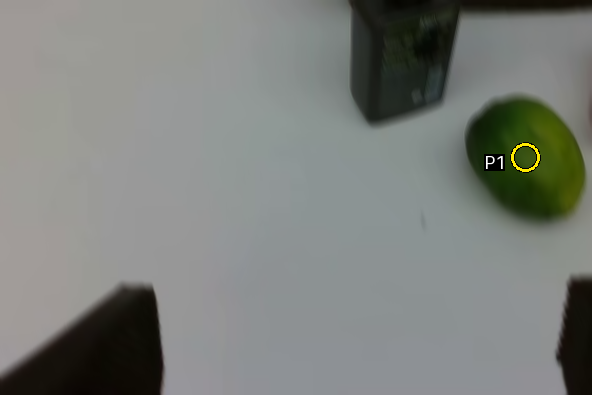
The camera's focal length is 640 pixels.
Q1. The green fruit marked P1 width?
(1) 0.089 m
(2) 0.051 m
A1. (2) 0.051 m

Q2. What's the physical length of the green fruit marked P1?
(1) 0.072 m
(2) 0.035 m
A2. (1) 0.072 m

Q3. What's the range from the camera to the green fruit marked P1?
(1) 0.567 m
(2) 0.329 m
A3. (2) 0.329 m

